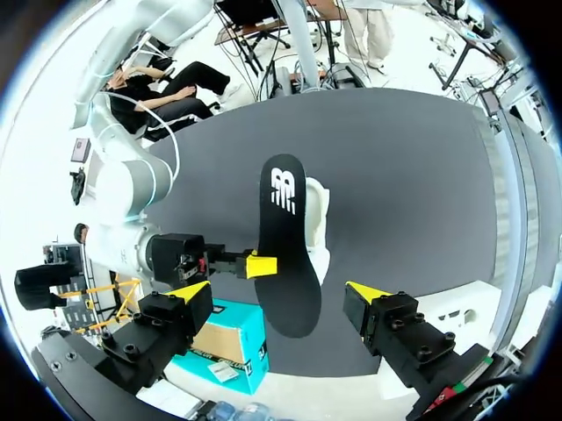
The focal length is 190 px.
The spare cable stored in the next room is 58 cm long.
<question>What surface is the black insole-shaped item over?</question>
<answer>It is over a dark grey tabletop.</answer>
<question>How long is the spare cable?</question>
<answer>58 cm</answer>
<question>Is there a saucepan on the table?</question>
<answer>No, there is no saucepan on the table.</answer>
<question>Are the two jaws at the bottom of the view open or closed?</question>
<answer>The two jaws are open, with a wide gap between them.</answer>
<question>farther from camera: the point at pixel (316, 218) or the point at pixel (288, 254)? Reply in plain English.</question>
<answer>That would be the point at pixel (316, 218).</answer>
